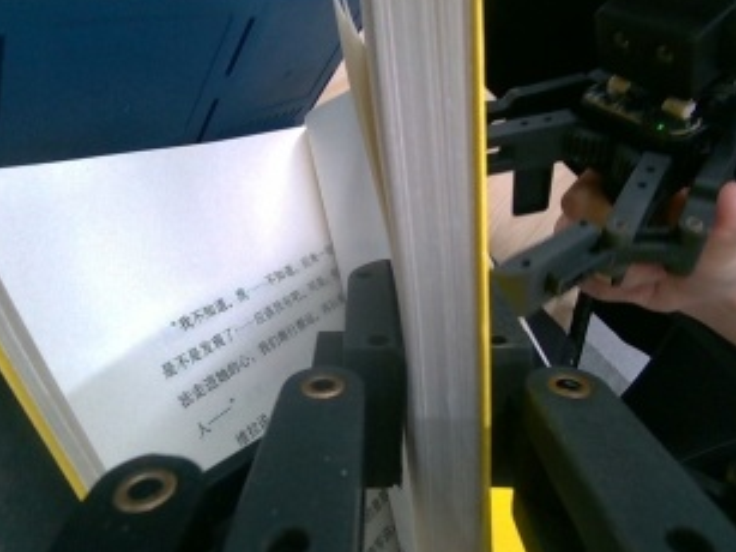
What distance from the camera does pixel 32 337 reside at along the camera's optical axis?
0.279 ft

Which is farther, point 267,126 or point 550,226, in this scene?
point 550,226

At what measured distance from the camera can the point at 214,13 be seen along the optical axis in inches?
6.17

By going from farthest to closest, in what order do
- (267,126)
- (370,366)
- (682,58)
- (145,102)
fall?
(267,126), (682,58), (145,102), (370,366)

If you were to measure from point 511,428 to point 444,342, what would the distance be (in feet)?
0.059

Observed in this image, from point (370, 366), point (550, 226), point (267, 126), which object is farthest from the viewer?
point (550, 226)

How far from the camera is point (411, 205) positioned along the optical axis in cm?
7.0

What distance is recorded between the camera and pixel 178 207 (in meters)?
0.118

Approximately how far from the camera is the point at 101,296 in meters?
0.095

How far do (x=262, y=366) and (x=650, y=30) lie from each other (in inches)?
7.23

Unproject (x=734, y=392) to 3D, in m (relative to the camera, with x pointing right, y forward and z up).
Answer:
(0.260, 0.367, -0.083)

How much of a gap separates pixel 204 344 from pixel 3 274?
0.040 metres

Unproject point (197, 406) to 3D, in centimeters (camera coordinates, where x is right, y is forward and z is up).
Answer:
(-3.4, 10.4, -2.6)

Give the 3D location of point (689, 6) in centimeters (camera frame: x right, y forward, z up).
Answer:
(11.4, 18.2, 9.6)

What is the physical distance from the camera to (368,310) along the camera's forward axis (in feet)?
0.294

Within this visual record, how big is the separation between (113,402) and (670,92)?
215 millimetres

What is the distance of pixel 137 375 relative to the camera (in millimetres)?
97

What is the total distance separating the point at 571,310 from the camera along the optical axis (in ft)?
1.167

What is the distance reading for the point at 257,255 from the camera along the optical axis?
0.457 ft

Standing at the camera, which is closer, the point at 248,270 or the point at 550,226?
the point at 248,270

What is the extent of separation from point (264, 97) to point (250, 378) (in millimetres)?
146
